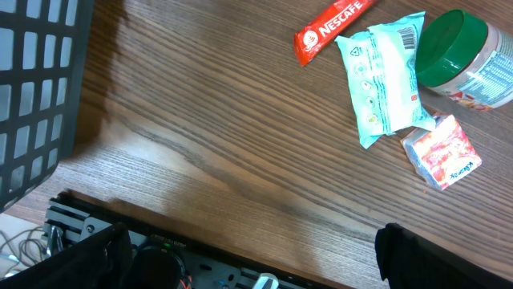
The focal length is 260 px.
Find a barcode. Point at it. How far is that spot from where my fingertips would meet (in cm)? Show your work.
Where the fingertips would meet: pixel (254, 237), depth ≈ 9.5 cm
Barcode: pixel (406, 32), depth ≈ 24.3 cm
Forward = object depth - fingertip depth = 24.3 - 9.5 = 14.8 cm
Right of the fingertips ≈ 14.2 cm
Down from the fingertips ≈ -14.0 cm
Total distance = √(forward² + right² + down²) = √(14.8² + 14.2² + (-14.0)²) = 24.8 cm
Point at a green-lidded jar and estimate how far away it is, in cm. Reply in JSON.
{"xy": [463, 64], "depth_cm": 22.1}
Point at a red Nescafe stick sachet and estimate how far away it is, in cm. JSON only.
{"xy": [321, 31], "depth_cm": 26.4}
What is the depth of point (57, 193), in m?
0.327
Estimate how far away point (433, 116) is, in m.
0.296
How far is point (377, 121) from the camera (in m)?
0.271
